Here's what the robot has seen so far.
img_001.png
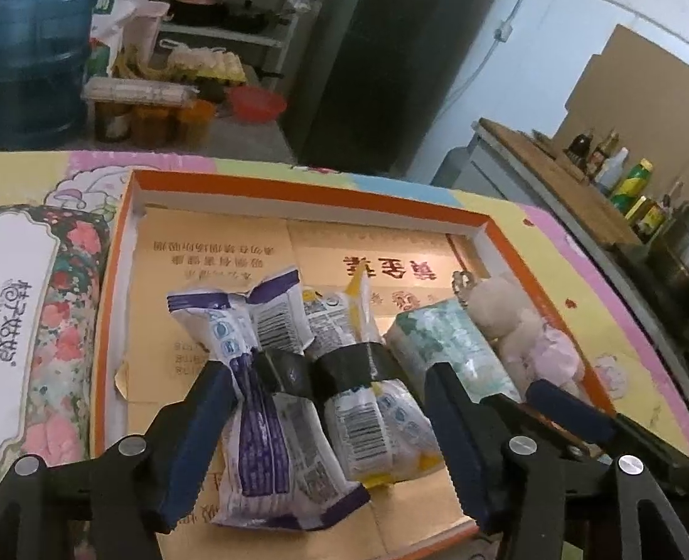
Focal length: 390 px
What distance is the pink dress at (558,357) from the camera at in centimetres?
22.1 cm.
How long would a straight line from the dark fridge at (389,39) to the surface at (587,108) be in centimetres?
97.0 cm.
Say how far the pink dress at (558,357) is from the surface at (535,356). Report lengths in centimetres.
1.7 cm.
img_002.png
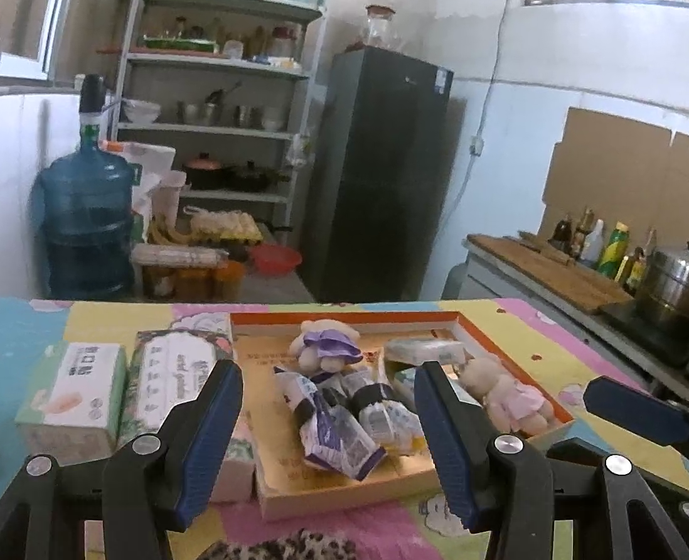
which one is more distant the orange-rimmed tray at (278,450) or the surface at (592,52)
The surface at (592,52).
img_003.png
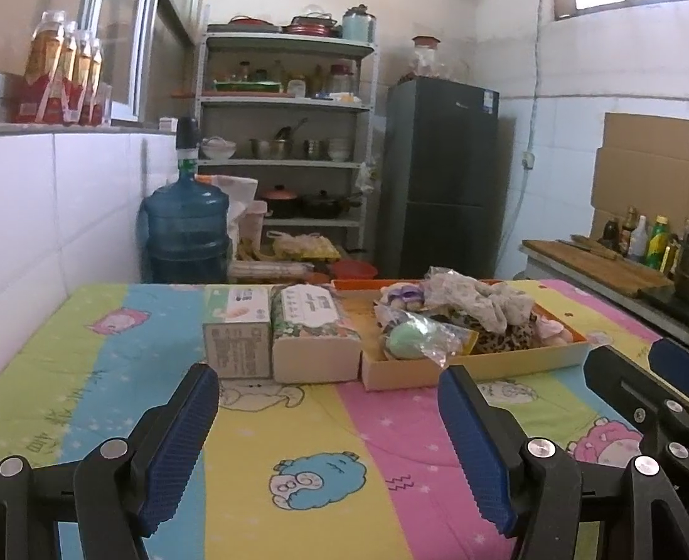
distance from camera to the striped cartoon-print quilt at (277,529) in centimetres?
21.6 cm.
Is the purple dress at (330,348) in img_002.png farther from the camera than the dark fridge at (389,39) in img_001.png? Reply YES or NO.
NO.
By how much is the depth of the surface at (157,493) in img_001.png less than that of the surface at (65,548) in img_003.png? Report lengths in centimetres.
9.0 cm.
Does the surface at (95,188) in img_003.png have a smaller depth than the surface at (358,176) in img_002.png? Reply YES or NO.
YES.
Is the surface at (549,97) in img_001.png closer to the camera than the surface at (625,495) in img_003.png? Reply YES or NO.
NO.
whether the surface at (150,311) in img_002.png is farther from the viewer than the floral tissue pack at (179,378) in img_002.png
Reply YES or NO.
YES.
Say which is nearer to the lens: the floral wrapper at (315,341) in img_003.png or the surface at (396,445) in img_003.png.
The surface at (396,445) in img_003.png.
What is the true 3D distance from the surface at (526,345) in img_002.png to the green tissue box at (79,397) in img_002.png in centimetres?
53.9 cm.
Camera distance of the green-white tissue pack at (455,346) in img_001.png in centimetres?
20.0 cm.
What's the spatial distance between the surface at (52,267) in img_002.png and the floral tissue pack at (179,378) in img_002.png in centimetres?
88.5 cm.
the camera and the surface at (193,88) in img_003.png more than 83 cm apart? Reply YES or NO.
YES.
